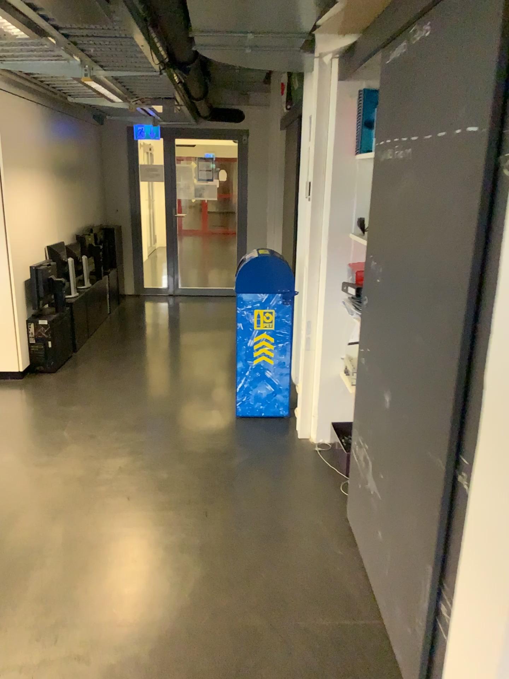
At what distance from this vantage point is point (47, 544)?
2.41 meters

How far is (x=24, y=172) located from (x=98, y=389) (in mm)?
1722

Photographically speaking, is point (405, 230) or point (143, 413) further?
point (143, 413)

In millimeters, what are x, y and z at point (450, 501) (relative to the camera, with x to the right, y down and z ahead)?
(510, 437, 1456)

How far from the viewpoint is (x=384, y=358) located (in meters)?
2.05

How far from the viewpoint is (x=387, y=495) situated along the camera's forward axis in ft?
6.42

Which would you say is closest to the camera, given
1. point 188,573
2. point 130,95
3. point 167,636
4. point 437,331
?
point 437,331

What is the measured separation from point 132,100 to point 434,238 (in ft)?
11.9

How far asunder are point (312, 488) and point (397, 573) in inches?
42.8

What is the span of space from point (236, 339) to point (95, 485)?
4.29 ft

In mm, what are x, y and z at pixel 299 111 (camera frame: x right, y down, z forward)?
(323, -1545, 3945)

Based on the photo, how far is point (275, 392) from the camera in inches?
144

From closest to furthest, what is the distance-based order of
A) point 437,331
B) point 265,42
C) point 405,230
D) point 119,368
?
point 437,331 → point 405,230 → point 265,42 → point 119,368

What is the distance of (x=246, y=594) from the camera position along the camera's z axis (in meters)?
2.15

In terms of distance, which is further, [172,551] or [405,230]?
[172,551]

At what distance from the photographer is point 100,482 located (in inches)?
114

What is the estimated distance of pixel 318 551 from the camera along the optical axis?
2.40 meters

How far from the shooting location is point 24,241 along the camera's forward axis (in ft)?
14.1

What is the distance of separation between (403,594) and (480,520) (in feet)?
2.65

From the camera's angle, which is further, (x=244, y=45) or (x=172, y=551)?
(x=244, y=45)

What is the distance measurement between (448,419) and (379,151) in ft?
3.63

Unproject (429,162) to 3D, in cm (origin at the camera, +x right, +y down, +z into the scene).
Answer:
(49, -48, 158)

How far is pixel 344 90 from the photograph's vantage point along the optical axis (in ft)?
9.53
